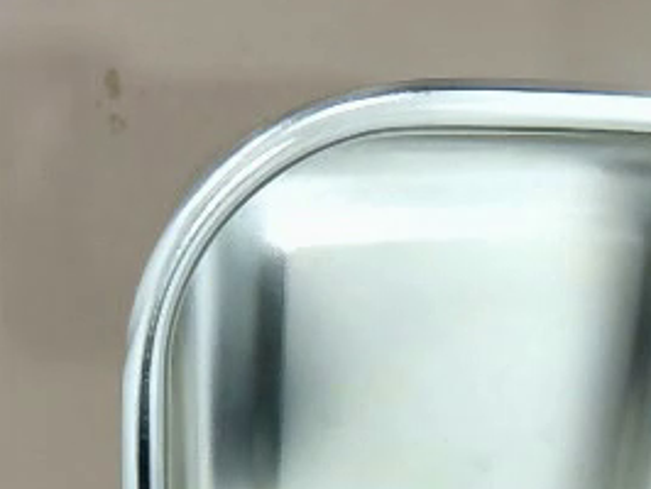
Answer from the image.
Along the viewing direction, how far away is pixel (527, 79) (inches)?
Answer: Roughly 12.8 in
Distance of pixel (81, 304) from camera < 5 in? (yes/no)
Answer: No
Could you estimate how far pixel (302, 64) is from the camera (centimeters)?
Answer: Roughly 31.3 cm
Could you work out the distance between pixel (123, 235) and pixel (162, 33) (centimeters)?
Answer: Roughly 7.4 cm
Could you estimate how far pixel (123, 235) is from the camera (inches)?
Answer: Roughly 12.2 in
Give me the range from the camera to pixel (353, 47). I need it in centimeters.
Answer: Roughly 31.5 cm
